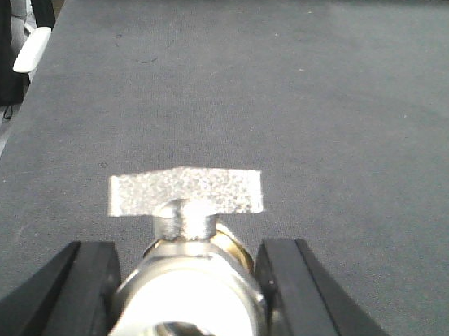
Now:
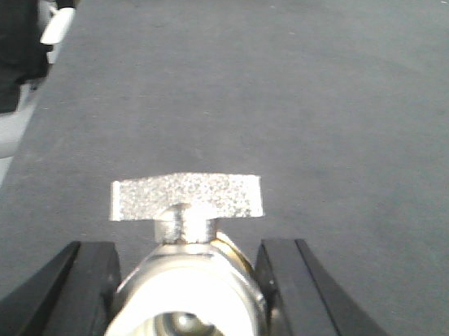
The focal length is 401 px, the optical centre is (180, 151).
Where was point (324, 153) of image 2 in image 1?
[322, 181]
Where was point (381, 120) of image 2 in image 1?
[381, 142]
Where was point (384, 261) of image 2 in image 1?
[391, 308]
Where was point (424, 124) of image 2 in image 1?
[425, 146]
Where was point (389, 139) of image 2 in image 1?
[389, 163]
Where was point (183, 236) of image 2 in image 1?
moved
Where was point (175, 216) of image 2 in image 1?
moved
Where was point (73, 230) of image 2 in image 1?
hidden
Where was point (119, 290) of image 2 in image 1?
on the gripper
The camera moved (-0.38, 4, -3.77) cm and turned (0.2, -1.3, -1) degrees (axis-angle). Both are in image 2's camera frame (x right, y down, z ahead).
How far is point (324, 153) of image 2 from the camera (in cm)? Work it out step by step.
Same point in image 1: (322, 181)
Lens distortion: small
With the camera's turn undone = (322, 181) rotated by (-0.2, 1.3, 1) degrees = (332, 185)
Shift in y = 185 − 153 = 32 px
Pixels from centre = 185 − 151 = 34 px
Depth = (focal length × move down − pixels from centre × move ahead) ÷ shift = (401 × 4 − 34 × (-3.77)) ÷ 32 = (1604 − (-128.18)) ÷ 32 = 1732.18 ÷ 32 = 54.1 cm
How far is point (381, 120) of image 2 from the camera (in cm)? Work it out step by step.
Same point in image 1: (381, 142)
Lens distortion: small
With the camera's turn undone = (381, 142) rotated by (-0.2, 1.3, 1) degrees = (393, 147)
Shift in y = 147 − 120 = 27 px
Pixels from centre = 147 − 151 = -4 px
Depth = (focal length × move down − pixels from centre × move ahead) ÷ shift = (401 × 4 − (-4) × (-3.77)) ÷ 27 = (1604 − 15.08) ÷ 27 = 1588.92 ÷ 27 = 58.8 cm
